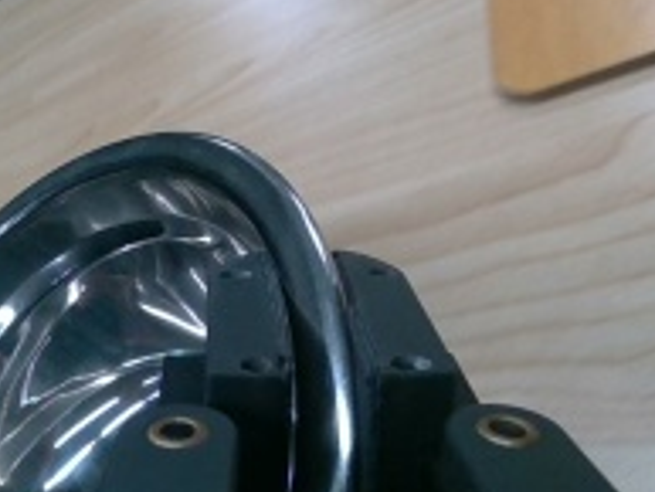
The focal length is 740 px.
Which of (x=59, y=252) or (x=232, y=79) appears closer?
(x=59, y=252)

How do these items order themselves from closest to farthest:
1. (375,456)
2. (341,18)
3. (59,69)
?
(375,456), (341,18), (59,69)

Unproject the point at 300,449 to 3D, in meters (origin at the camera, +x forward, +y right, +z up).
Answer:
(0.081, -0.003, -0.022)

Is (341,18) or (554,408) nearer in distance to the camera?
(554,408)

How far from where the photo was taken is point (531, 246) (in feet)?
0.599

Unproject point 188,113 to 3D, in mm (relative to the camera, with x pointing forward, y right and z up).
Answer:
(308, -59, 56)

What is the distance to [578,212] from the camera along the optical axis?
0.596 feet

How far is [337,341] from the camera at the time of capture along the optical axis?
87mm

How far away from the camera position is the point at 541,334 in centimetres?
16.7

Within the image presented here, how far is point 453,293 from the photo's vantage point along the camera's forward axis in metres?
0.185

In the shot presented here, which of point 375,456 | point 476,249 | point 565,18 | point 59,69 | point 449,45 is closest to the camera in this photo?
point 375,456

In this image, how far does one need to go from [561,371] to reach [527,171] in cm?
5.9

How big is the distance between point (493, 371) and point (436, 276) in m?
0.032

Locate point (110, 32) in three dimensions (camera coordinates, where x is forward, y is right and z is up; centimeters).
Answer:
(41.1, -12.4, 12.2)

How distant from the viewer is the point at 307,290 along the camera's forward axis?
0.092m

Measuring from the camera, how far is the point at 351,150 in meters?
0.239

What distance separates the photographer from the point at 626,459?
14.3cm

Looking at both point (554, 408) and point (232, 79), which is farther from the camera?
point (232, 79)

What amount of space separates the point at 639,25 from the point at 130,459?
187 millimetres

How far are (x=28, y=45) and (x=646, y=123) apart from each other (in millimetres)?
410

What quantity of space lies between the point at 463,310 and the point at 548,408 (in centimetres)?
3.3

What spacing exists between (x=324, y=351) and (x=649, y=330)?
96 mm

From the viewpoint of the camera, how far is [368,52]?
0.266m
